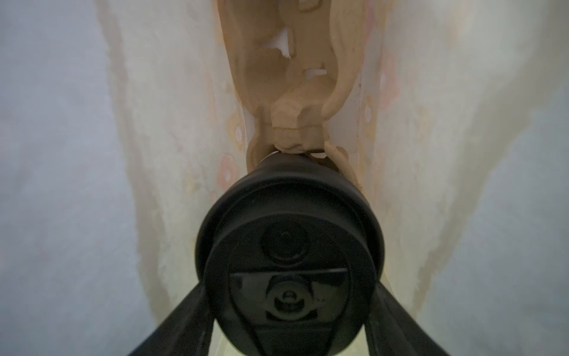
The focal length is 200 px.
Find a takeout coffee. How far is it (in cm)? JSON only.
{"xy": [289, 246], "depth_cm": 7.3}
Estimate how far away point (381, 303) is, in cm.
6.8
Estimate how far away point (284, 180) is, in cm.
7.2
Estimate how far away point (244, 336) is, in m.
0.079
